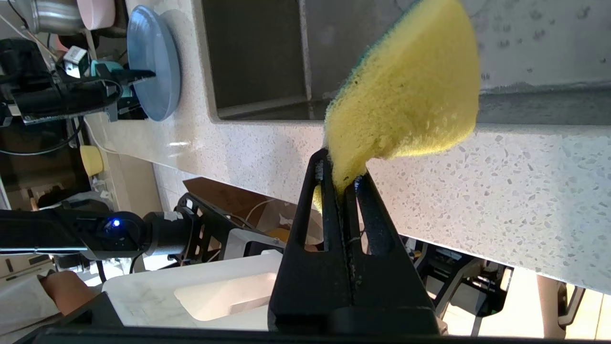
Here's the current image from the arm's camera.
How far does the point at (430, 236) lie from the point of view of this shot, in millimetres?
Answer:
263 millimetres
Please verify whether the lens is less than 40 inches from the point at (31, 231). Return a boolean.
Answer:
true
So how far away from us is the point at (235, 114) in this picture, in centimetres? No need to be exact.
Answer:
52 centimetres
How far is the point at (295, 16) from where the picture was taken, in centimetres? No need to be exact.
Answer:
59 centimetres
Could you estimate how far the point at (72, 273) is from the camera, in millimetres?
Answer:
1095 millimetres
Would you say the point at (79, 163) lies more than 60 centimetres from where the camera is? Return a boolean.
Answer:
true
